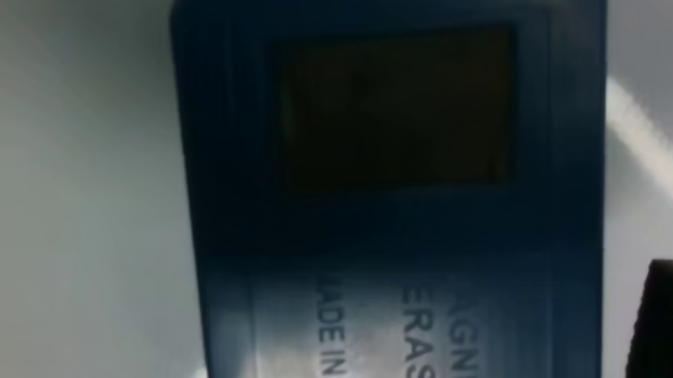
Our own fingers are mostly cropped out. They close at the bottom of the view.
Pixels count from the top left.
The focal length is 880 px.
how much to move the arm left or right and up or down so it lines up with the eraser at pixel [410, 219] Answer: Right: 1.7 cm; up: 1.9 cm
Guess how far the eraser at pixel [410, 219] is from the lens. Answer: About 11.7 cm
